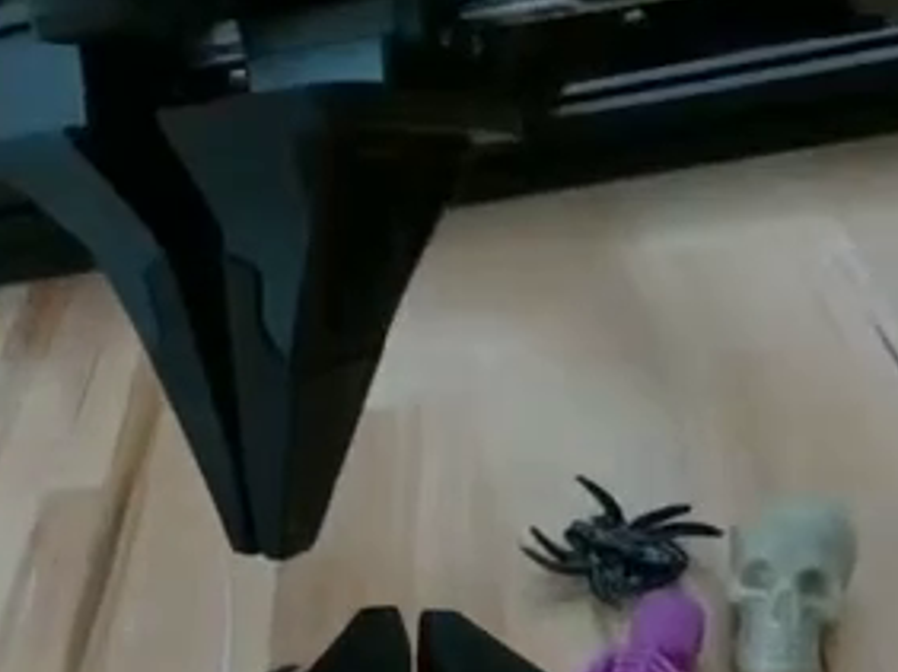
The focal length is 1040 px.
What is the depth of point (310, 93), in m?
0.128
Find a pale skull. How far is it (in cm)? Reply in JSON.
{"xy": [794, 549], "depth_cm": 16.2}
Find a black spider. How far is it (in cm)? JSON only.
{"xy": [616, 549], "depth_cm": 18.7}
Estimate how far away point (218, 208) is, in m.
0.149
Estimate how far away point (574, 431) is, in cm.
21.5
